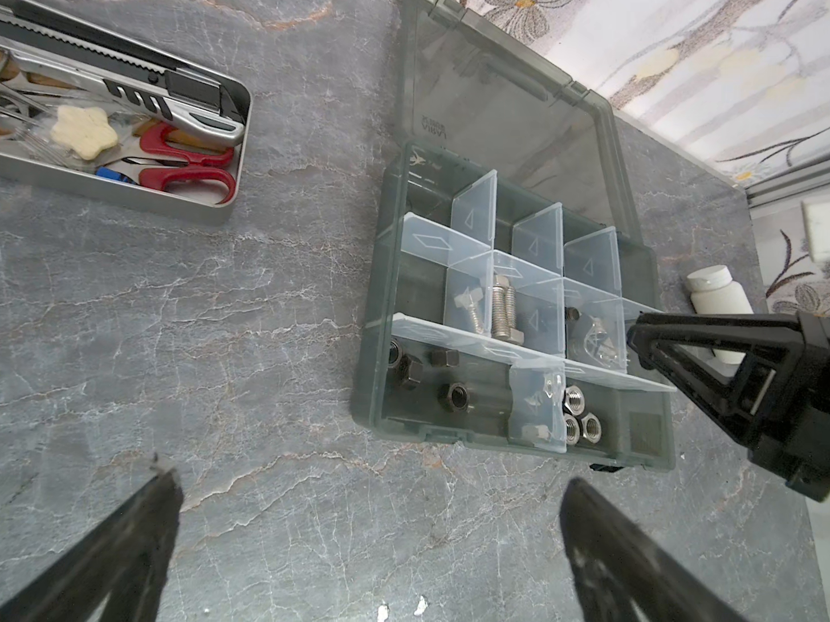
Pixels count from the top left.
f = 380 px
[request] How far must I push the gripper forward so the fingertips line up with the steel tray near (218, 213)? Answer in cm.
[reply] Roughly 16.0cm
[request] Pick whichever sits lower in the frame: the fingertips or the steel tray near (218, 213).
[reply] The fingertips
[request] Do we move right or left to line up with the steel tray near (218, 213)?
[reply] Left
